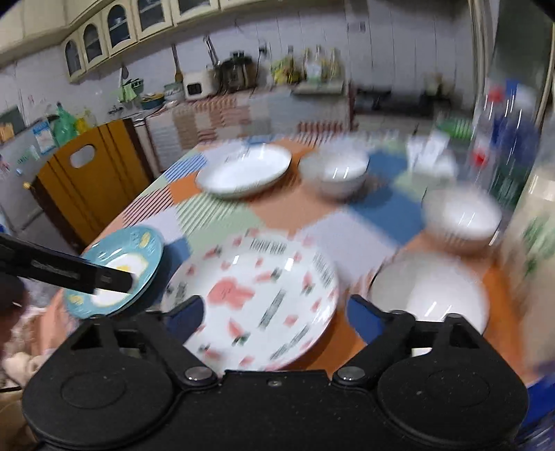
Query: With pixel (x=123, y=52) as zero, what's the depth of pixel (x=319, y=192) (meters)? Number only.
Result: -0.95
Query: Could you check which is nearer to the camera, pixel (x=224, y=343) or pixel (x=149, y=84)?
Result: pixel (x=224, y=343)
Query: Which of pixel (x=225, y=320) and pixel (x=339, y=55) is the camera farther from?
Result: pixel (x=339, y=55)
